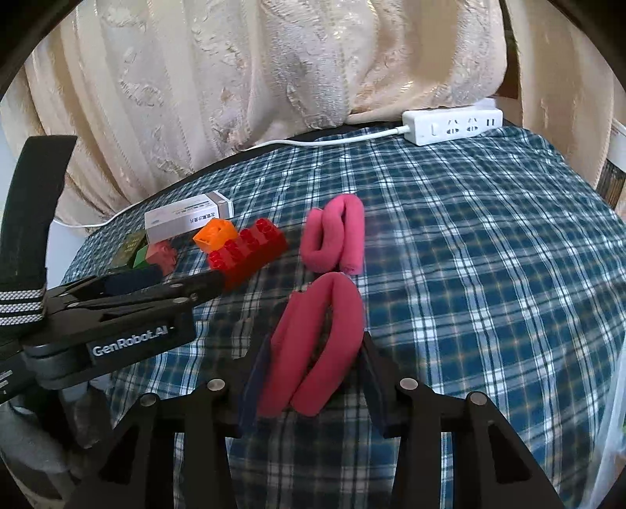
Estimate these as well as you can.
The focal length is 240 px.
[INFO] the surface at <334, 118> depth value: 312mm
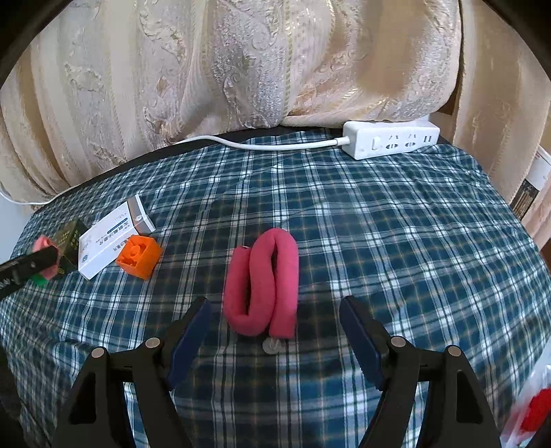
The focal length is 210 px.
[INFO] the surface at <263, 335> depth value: 123mm
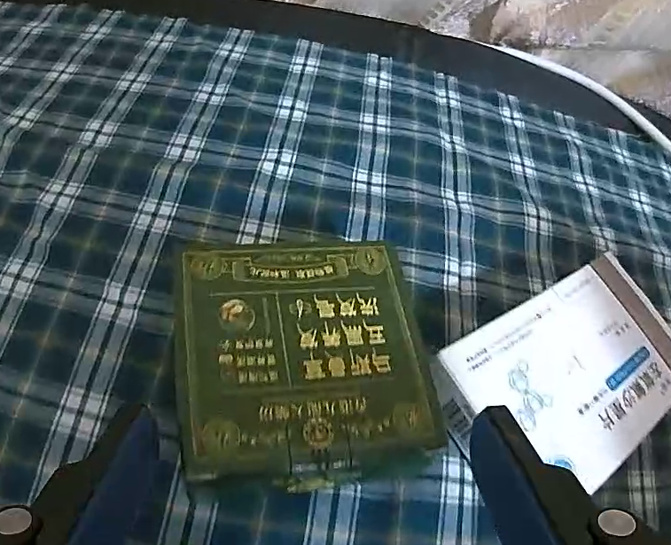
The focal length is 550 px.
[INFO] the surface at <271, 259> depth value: 150mm
